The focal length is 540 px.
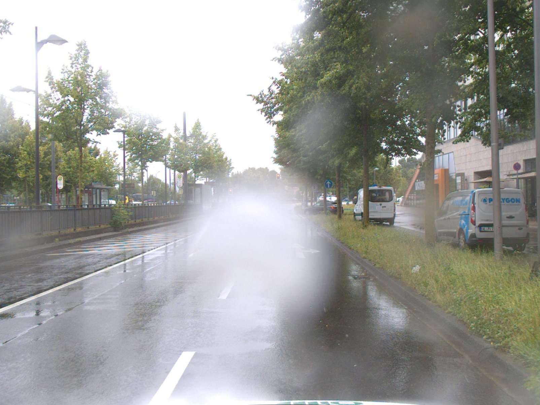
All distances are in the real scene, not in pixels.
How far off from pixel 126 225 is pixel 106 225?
1995mm

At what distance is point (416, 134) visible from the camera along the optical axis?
78.8 ft

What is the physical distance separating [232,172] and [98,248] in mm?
54684

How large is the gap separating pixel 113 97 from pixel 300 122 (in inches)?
311

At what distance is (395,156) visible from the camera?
2234cm

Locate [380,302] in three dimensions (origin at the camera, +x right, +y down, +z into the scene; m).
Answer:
(2.38, 2.05, 11.66)

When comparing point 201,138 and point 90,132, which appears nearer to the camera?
point 90,132

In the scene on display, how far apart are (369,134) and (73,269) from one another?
1308 centimetres

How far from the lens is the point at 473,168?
45826mm

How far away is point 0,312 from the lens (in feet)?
24.7

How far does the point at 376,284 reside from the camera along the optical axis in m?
11.9

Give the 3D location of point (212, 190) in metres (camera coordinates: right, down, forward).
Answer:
(-6.53, -1.32, 61.74)

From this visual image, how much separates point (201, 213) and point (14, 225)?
37331mm

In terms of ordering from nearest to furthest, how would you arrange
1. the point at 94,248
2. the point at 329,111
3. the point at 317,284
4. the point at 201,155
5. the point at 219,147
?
the point at 94,248 → the point at 329,111 → the point at 317,284 → the point at 201,155 → the point at 219,147

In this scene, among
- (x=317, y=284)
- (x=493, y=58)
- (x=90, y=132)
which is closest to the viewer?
(x=493, y=58)

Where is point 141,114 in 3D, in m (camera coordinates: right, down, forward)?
(-7.54, -4.94, 32.32)

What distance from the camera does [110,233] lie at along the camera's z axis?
24.1 metres

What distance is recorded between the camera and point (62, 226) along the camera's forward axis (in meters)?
19.5

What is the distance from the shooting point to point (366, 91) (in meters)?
20.9

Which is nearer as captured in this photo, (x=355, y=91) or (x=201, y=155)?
(x=355, y=91)

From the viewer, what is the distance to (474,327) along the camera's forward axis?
6013mm

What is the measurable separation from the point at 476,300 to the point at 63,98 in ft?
61.3
